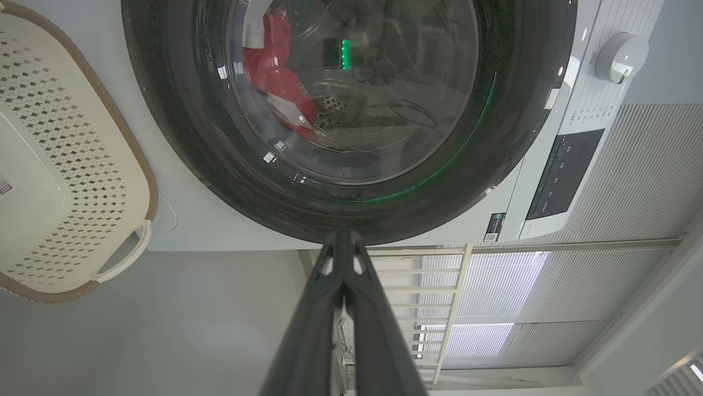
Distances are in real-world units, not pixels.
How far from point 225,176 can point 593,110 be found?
48.9 centimetres

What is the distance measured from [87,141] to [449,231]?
564mm

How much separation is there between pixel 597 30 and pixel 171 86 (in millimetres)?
494

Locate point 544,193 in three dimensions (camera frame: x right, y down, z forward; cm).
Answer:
(28.4, -2.6, 39.0)

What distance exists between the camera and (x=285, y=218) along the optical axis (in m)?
0.41

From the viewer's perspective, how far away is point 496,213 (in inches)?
16.37

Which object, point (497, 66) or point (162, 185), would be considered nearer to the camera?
point (497, 66)

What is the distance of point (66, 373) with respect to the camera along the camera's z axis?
398 mm

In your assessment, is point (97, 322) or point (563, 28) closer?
point (563, 28)

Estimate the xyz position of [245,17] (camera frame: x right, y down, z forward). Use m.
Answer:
(-0.128, -0.231, 0.309)

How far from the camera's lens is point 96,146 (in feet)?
1.22

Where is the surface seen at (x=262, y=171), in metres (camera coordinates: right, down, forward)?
(-0.137, -0.060, 0.403)

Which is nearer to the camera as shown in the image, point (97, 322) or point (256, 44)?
point (256, 44)

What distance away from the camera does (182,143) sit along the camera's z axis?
347mm

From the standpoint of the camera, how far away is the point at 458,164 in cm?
35.8

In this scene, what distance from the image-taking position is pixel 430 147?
37.7 cm

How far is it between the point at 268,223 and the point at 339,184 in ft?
0.41

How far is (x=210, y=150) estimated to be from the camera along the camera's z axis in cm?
36.0

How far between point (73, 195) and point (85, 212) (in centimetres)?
3.2

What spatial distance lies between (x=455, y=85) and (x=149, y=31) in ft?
1.17

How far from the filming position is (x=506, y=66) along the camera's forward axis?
284 millimetres
